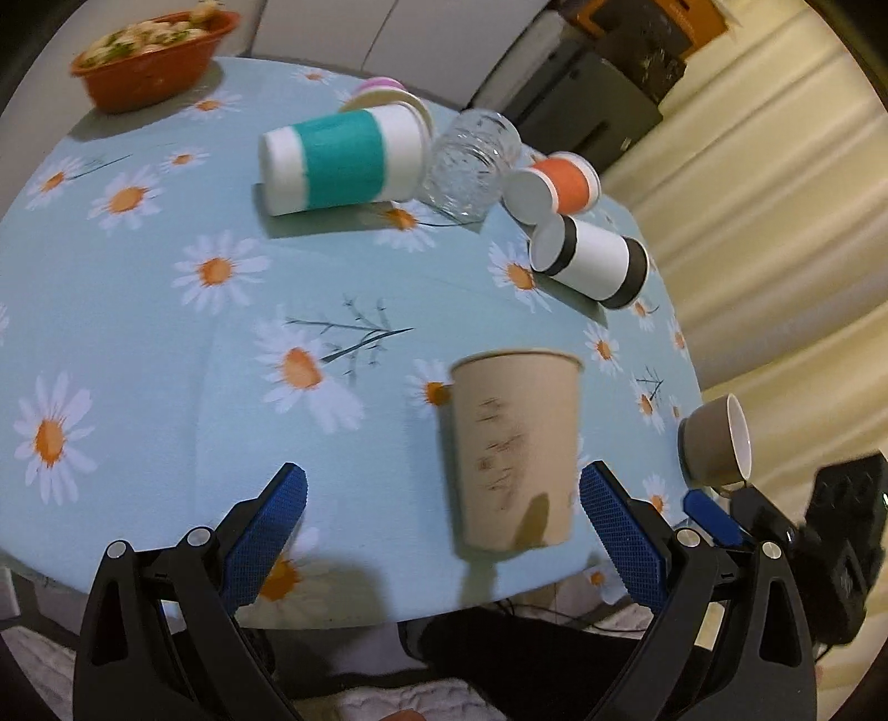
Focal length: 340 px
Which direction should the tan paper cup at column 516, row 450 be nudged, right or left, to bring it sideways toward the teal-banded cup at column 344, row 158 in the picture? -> Left.
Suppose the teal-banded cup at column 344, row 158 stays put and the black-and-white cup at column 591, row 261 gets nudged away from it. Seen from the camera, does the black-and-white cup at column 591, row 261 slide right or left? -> Right.
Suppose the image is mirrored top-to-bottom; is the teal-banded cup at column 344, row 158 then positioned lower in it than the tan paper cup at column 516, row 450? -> Yes.
